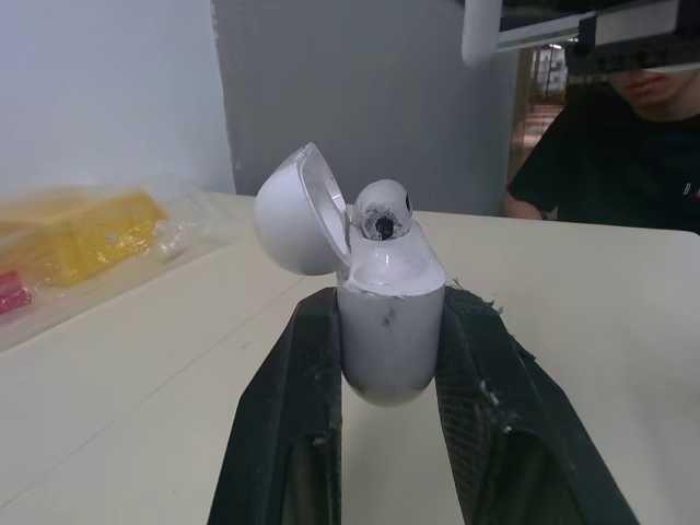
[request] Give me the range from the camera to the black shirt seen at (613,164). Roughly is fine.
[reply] approx. 84 centimeters
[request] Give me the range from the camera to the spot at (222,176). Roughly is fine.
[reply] approx. 84 centimeters
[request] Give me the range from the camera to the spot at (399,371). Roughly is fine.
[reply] approx. 8 centimeters
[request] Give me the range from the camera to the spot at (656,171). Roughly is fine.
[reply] approx. 81 centimeters
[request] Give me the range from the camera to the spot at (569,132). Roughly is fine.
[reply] approx. 86 centimeters
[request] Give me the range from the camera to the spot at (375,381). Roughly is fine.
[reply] approx. 8 centimeters
